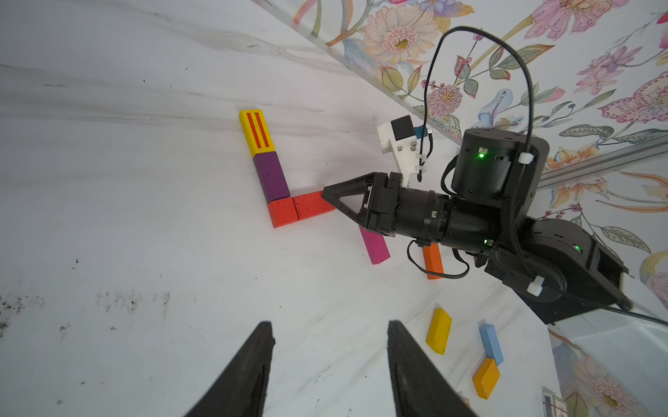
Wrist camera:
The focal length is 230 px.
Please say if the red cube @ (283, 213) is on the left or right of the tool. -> The answer is left.
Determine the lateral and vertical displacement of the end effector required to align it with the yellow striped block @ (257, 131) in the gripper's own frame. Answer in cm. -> You'd move 9.4 centimeters to the left and 2.9 centimeters up.
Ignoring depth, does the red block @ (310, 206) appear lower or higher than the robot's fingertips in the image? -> In the image, the red block @ (310, 206) appears higher than the robot's fingertips.
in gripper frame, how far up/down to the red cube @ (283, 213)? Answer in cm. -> The up/down offset of the red cube @ (283, 213) from the tool axis, in the gripper frame, is 5.2 centimeters down.
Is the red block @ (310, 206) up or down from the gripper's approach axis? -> For pointing at the red block @ (310, 206), the required vertical shift in the tool frame is down.
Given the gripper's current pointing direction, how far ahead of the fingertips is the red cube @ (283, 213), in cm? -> Something like 19.0 centimeters.
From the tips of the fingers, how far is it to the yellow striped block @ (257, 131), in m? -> 0.266 meters, roughly.
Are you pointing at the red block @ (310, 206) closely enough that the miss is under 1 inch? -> No.
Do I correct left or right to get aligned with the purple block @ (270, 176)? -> I'm going with left.
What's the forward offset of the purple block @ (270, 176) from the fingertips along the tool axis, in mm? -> 215 millimeters in the pointing direction.
